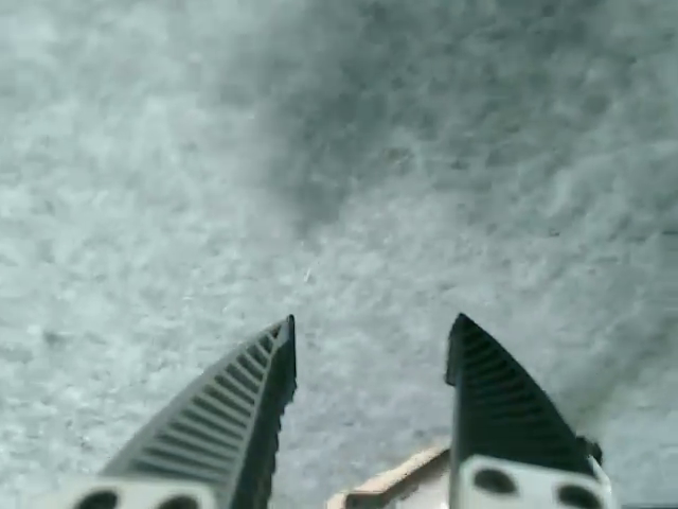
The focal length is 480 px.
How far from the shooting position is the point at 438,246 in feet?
0.503

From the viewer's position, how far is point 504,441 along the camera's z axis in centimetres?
8.4

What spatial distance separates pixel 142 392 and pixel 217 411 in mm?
92

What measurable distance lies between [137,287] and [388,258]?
0.078 m

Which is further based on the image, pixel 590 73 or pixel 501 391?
pixel 590 73

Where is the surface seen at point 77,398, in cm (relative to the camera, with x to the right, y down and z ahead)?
(-9.0, 4.9, 16.7)

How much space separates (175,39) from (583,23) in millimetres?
102

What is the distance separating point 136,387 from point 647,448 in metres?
0.239

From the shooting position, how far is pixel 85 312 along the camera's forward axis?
14.9cm

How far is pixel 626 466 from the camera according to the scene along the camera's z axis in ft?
0.792

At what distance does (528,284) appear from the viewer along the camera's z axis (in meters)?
0.167

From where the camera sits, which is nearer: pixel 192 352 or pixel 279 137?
pixel 279 137

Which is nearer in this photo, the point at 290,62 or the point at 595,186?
the point at 290,62

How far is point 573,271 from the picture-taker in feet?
0.548

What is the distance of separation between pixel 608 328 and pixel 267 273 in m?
0.133

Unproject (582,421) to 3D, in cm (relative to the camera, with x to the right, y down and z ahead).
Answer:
(10.9, 7.4, 21.5)

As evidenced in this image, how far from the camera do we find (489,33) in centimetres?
12.1

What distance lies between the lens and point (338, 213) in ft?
0.465

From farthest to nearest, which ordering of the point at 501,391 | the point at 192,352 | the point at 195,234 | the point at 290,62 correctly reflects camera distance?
the point at 192,352, the point at 195,234, the point at 290,62, the point at 501,391

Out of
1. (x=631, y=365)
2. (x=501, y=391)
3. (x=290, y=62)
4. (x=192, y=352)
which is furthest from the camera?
(x=631, y=365)

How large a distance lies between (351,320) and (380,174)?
5.4 centimetres

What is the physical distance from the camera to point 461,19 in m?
0.118

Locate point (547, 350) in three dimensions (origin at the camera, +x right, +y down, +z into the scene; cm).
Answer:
(8.1, 3.7, 18.6)
